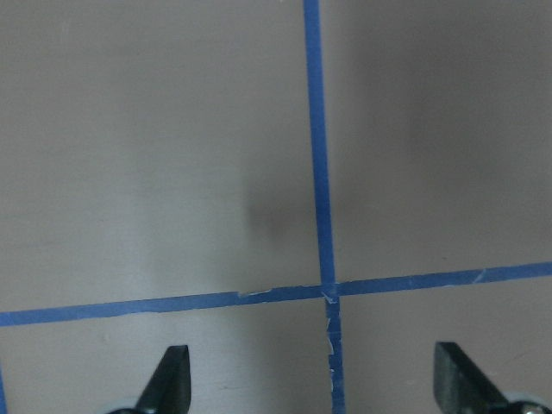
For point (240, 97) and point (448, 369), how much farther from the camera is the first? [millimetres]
128 mm.
